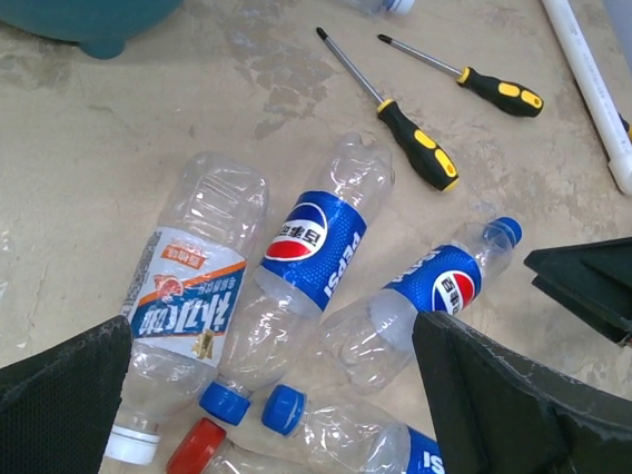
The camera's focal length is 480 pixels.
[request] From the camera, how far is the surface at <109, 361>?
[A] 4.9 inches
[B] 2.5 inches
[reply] A
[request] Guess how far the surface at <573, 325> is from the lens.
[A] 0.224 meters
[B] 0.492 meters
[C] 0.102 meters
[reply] B
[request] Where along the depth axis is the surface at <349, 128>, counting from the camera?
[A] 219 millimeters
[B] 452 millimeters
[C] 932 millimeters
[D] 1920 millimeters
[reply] B
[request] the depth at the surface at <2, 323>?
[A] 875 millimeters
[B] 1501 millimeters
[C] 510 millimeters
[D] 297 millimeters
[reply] D
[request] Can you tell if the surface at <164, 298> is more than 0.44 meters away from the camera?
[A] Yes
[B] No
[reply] B
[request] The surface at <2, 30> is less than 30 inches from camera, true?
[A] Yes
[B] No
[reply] A
